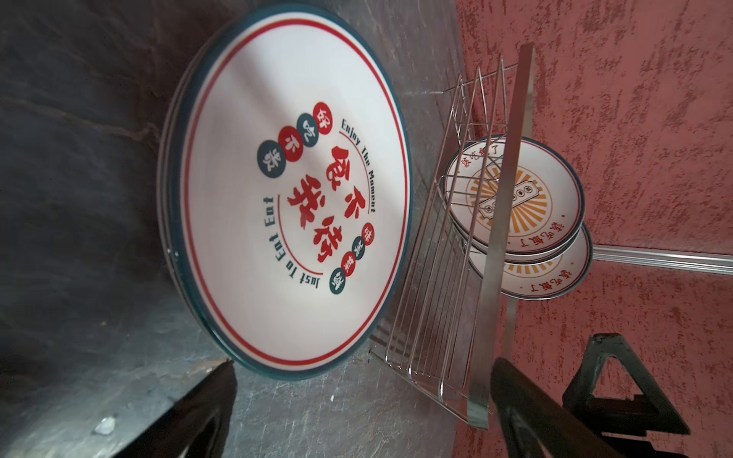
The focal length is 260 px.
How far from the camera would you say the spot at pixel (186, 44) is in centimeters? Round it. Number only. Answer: 11
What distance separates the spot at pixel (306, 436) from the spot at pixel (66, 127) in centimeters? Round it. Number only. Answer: 22
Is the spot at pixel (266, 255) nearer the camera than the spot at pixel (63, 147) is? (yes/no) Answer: No.
